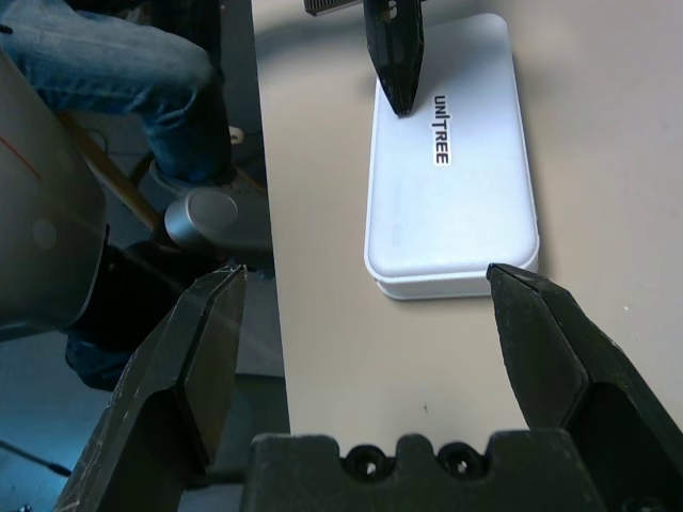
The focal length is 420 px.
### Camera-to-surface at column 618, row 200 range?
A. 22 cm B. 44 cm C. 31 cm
A

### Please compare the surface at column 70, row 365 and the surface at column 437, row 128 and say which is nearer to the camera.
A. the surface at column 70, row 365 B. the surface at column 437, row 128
B

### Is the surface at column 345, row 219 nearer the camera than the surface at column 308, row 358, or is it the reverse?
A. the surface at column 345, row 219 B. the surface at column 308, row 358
B

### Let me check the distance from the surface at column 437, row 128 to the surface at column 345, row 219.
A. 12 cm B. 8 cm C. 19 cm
B

